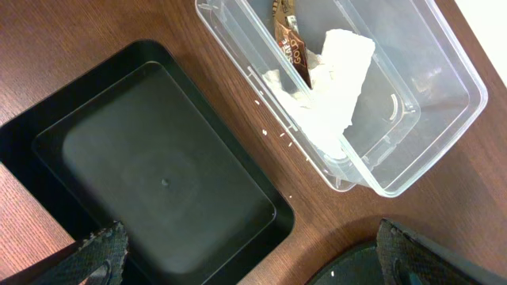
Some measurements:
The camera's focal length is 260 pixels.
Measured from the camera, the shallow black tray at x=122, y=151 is 29.7 cm away.
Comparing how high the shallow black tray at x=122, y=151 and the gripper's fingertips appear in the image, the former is higher.
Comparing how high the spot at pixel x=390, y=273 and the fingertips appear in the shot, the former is lower.
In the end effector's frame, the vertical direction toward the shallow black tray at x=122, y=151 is down.
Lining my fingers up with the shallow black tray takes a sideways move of 15.3 cm left.
